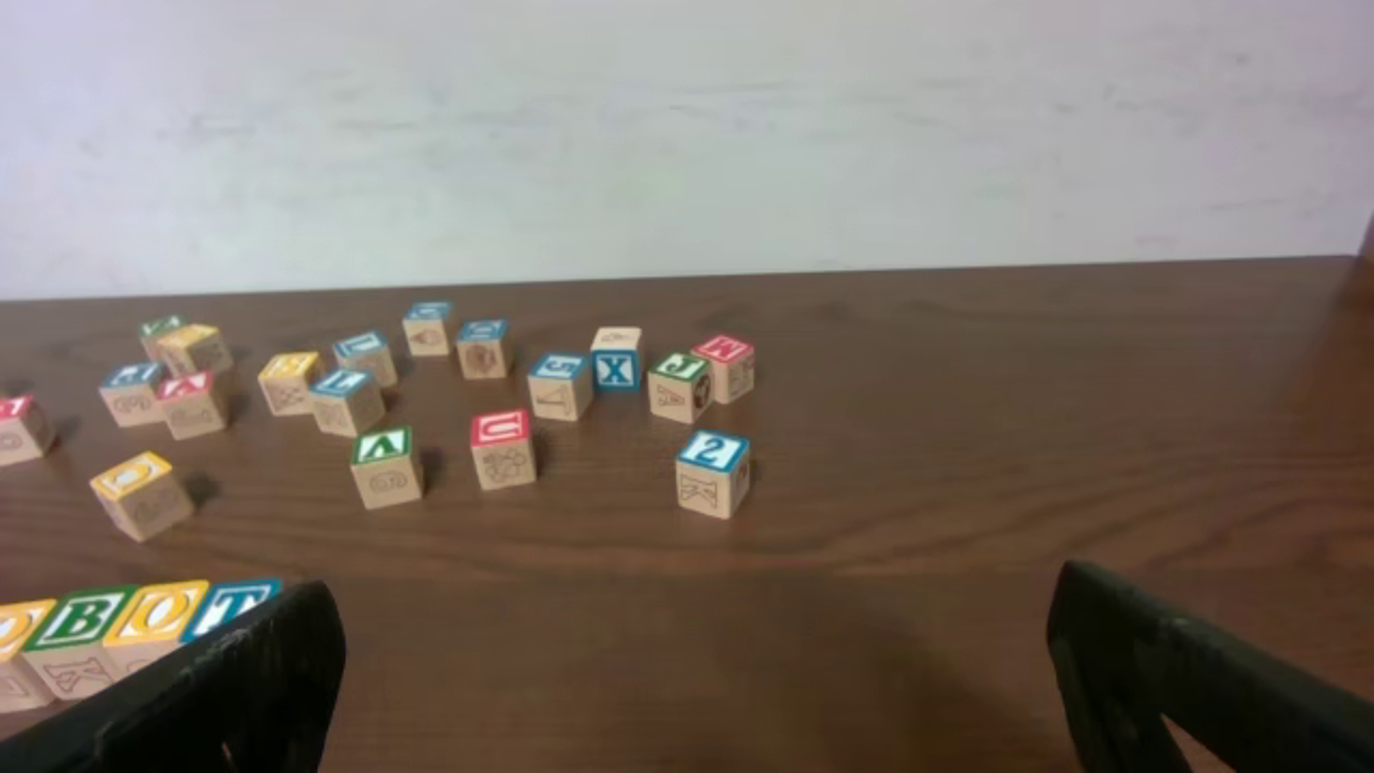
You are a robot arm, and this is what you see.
If this photo were mirrored horizontally, which would appear on the left, the green block @ (78,621) or the cube @ (713,460)? -> the cube
In 'from the camera, the green block @ (78,621) is on the ___ of the cube @ (713,460)', which option is correct, left or right? -> left
If you cropped rows off the top of the photo one at a time, which of the green block @ (78,621) or the cube @ (713,460) would disappear first? -> the cube
